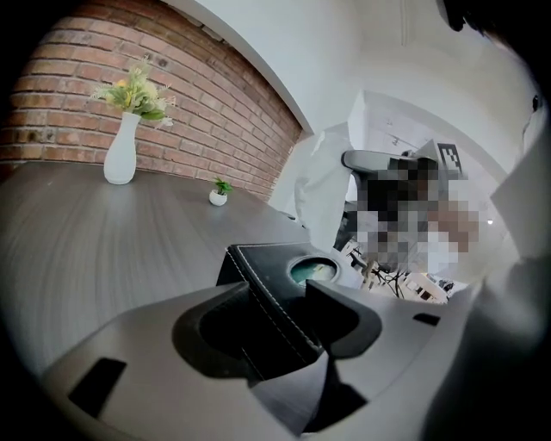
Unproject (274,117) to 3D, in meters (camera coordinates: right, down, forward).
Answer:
(-0.020, -0.708, 0.752)

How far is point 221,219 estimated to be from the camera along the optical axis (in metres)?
0.37

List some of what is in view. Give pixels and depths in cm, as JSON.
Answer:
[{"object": "hanging tissue", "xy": [323, 184], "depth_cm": 17.4}]

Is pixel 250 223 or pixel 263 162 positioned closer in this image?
pixel 250 223

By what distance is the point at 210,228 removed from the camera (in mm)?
298

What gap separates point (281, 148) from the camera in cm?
98.7

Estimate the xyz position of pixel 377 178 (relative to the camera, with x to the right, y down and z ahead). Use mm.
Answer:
(136, -56, 145)

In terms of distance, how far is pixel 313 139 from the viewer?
99.5cm

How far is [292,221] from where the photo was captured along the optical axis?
2.321 ft

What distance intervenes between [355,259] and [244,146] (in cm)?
100.9

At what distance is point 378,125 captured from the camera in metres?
2.01

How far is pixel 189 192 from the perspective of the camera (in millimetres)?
424

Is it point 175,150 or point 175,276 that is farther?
point 175,150

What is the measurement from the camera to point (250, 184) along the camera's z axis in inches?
37.28

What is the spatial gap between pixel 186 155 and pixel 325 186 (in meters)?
0.66

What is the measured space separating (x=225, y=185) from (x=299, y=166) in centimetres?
82.8

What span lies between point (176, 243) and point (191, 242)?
0.03 metres
